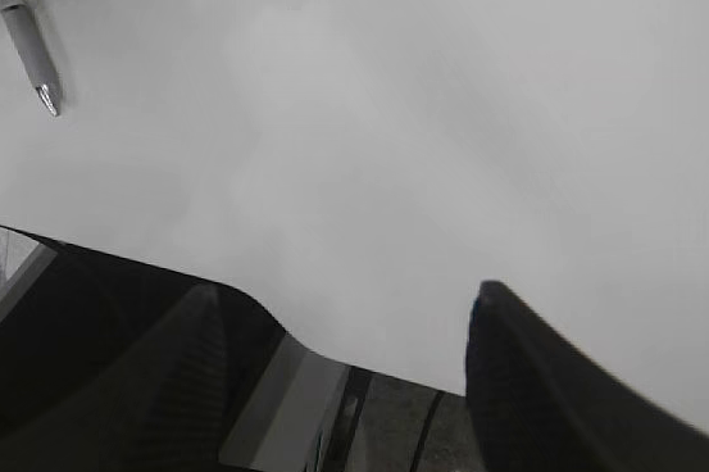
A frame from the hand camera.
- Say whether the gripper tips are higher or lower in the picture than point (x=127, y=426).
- Higher
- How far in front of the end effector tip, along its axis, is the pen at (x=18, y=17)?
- Approx. 21.7 cm
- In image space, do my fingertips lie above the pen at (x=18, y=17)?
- No
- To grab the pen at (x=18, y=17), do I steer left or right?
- Left
